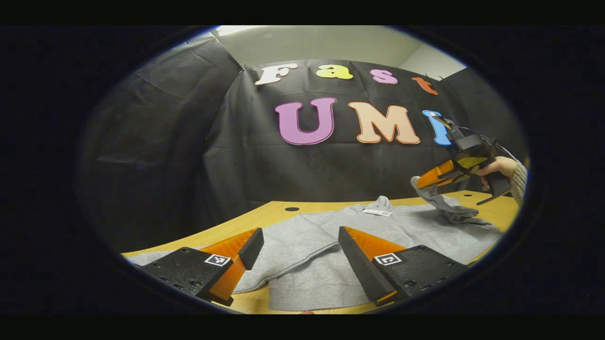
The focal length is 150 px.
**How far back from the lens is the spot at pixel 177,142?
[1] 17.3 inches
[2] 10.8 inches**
1

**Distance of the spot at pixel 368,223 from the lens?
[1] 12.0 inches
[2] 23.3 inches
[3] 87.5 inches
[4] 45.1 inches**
1

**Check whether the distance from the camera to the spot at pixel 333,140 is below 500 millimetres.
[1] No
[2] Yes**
1

